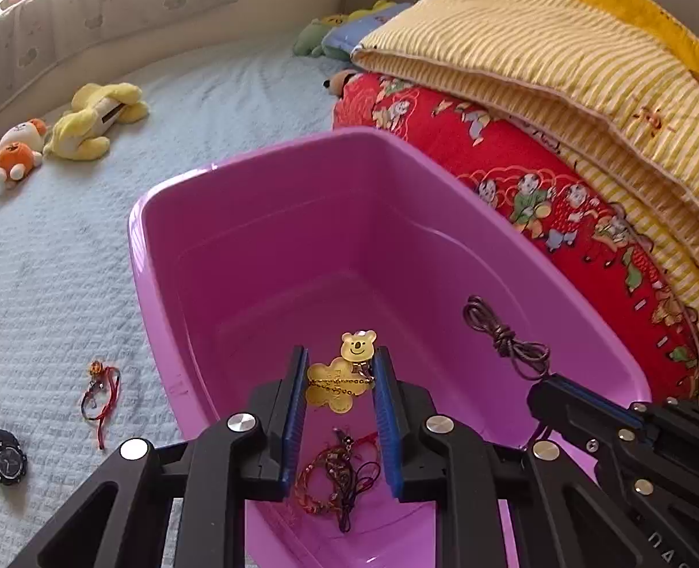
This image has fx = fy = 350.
In terms of distance from the camera, by what margin does the yellow bear-shaped jewelry card @ 359,347 exceed pixel 156,485 in cm? 6.2 centimeters.
i need the depth for the pink plastic basin @ 237,252
Give it in cm. 33.1 centimeters.
I'd like to know the distance between the yellow bear-shaped jewelry card @ 359,347 and the pink plastic basin @ 237,252. Give it in cm. 24.1 centimeters.
How far back from the lens is pixel 551,89 in cm? 23.5 centimeters.
does the camera sit more than 20 centimeters from pixel 221,455 Nope.
